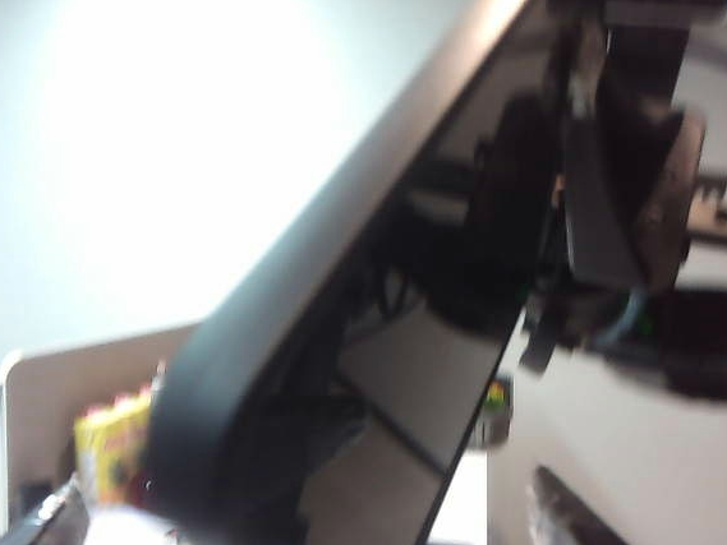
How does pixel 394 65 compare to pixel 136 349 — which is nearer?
pixel 136 349

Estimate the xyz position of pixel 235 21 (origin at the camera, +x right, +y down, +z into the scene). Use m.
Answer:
(-0.493, -0.972, 2.234)

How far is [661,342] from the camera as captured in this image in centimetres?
28.0

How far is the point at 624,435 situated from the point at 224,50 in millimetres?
2075

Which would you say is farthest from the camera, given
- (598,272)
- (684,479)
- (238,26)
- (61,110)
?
(61,110)

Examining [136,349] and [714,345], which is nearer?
[714,345]

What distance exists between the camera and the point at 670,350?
27.9 centimetres

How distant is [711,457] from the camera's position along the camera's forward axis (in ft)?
6.631

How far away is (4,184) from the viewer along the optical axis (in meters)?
2.615

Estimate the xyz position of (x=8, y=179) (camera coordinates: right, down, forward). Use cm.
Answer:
(-159.2, -41.9, 260.6)

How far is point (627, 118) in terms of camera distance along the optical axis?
6.66 inches

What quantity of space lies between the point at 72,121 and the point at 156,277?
765 mm

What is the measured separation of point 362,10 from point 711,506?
84.11 inches

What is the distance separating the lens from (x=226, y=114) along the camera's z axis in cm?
226.9

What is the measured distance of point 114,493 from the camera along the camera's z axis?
38.43 inches

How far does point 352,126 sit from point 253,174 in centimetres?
43.5

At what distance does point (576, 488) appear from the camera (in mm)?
2136

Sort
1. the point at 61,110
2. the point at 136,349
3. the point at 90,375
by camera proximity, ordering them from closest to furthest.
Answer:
the point at 90,375 → the point at 136,349 → the point at 61,110

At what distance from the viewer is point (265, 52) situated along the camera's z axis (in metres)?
2.211

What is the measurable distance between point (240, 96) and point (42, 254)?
117.8 cm

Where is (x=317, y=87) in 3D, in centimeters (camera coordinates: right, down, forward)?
(-17.2, -69.2, 215.8)

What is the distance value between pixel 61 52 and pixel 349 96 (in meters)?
1.300

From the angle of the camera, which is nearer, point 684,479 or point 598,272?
point 598,272
